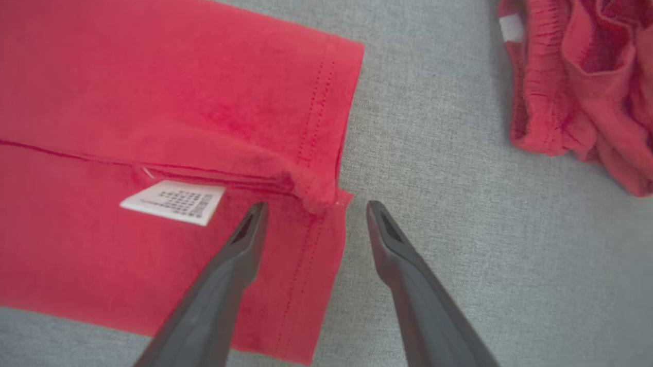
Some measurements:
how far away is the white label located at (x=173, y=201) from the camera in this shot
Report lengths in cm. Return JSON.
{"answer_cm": 9.2}
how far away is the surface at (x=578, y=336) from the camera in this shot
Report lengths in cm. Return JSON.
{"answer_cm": 14.8}
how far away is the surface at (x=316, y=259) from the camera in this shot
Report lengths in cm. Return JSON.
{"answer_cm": 12.5}
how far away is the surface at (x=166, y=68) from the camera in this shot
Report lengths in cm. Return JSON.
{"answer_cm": 12.3}
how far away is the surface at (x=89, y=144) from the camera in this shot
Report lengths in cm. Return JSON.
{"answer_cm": 11.6}
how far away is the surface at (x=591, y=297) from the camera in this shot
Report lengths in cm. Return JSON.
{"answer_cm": 15.2}
